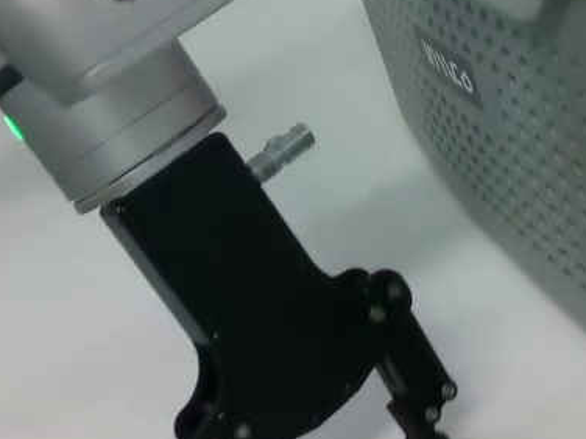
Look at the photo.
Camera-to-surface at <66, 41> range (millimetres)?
237mm
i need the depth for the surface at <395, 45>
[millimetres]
453mm
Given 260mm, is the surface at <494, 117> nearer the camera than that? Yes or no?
no
